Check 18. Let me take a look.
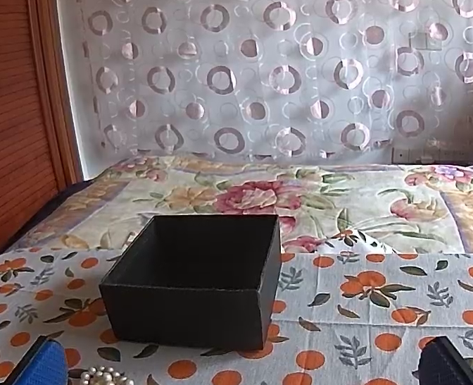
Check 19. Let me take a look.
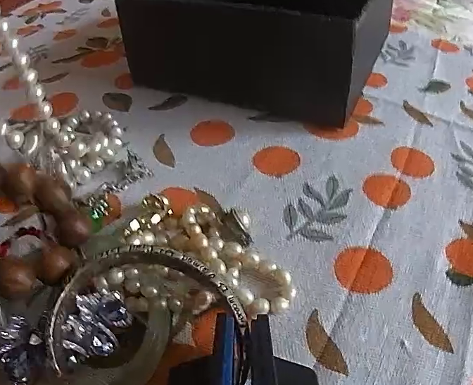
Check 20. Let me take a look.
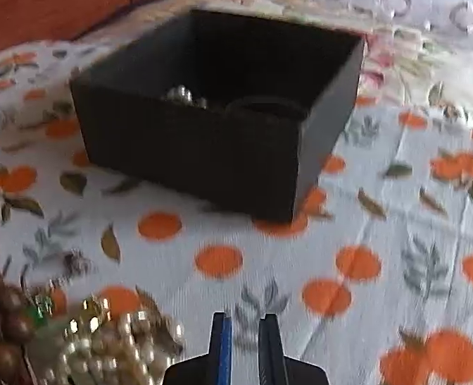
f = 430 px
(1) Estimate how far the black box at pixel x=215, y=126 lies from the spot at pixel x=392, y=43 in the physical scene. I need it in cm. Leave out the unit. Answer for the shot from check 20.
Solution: 107
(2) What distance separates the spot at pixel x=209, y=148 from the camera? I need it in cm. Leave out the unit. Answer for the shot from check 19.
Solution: 20
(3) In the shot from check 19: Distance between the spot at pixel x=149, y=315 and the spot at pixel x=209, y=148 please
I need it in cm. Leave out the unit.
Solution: 9
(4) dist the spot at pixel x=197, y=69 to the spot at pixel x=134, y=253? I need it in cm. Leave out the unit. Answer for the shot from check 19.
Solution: 12
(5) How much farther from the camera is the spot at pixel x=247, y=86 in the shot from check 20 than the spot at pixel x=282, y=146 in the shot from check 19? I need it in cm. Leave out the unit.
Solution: 10
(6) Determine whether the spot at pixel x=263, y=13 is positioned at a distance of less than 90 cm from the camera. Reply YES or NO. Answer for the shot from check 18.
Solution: NO
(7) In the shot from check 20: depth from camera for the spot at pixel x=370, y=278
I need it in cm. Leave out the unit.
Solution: 18
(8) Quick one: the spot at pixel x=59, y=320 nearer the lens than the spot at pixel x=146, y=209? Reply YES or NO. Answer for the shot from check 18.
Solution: YES
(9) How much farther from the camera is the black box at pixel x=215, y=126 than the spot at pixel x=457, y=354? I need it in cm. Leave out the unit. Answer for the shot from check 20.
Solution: 3
